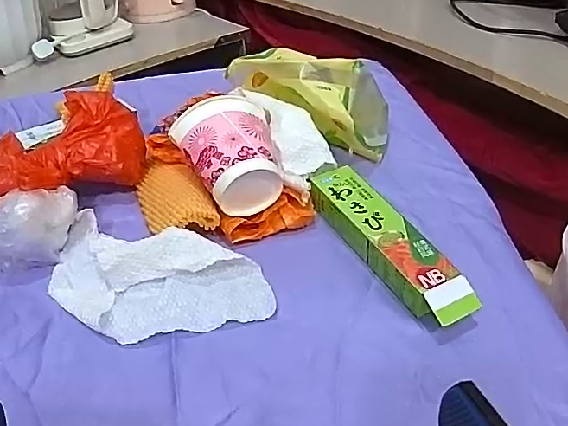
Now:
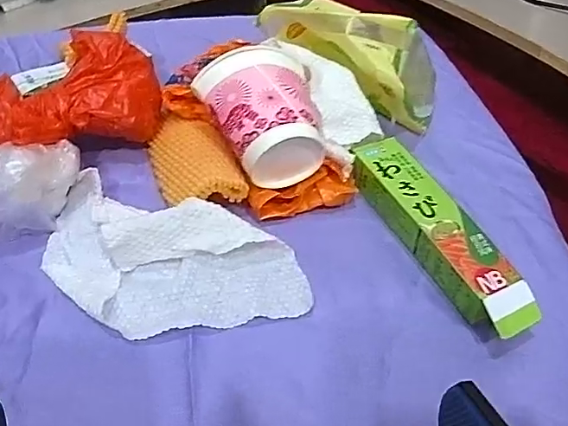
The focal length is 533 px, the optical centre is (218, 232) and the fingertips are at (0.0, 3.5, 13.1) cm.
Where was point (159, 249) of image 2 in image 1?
[145, 270]
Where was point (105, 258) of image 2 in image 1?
[102, 281]
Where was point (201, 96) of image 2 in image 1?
[176, 142]
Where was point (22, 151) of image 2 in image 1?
[28, 196]
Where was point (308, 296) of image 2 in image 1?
[272, 302]
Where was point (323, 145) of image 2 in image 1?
[281, 176]
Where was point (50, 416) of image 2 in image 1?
[61, 410]
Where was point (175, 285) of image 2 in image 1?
[160, 299]
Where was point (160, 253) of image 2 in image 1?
[146, 274]
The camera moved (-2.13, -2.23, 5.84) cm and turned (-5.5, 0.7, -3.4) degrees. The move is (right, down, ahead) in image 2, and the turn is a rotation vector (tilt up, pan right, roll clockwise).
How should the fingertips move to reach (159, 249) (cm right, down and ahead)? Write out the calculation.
Match in image 1: (145, 270)
Lens distortion: small
Without the rotation = (145, 270) rotated by (5.5, -0.7, 3.4) degrees = (138, 214)
Shift in y = 214 - 249 = -35 px
Pixels from centre = 214 - 232 = -18 px
Depth = (focal length × move down - pixels from centre × move ahead) / shift = (533 × (-2.23) - (-18) × 5.84) / (-35) = (-1188.59 - (-105.12)) / (-35) = -1083.47 / (-35) = 31.0 cm
Right of the camera = (x - centre x) × depth / focal length = (159 - 218) × 31.0 / 533 = -3.4 cm
Down from the camera = (y - centre y) × depth / focal length = (249 - 232) × 31.0 / 533 = 1.0 cm
From the fingertips = (right, down, depth) - fingertips = (-3.4, 1.0, 31.0) - (0.0, 3.5, 13.1) = (-3.4, -2.5, 17.9) cm
Between the fingers? no
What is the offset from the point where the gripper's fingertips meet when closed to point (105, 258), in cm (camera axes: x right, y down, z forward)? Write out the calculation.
Match in image 1: (102, 281)
Lens distortion: small
Without the rotation = (102, 281) rotated by (5.5, -0.7, 3.4) degrees = (94, 223)
Shift in y = 223 - 258 = -35 px
Pixels from centre = 223 - 232 = -9 px
Depth = (focal length × move down - pixels from centre × move ahead) / shift = (533 × (-2.23) - (-9) × 5.84) / (-35) = (-1188.59 - (-52.56)) / (-35) = -1136.03 / (-35) = 32.5 cm
Right of the camera = (x - centre x) × depth / focal length = (105 - 218) × 32.5 / 533 = -6.9 cm
Down from the camera = (y - centre y) × depth / focal length = (258 - 232) × 32.5 / 533 = 1.6 cm
From the fingertips = (right, down, depth) - fingertips = (-6.9, 1.6, 32.5) - (0.0, 3.5, 13.1) = (-6.9, -1.9, 19.4) cm
Between the fingers? no
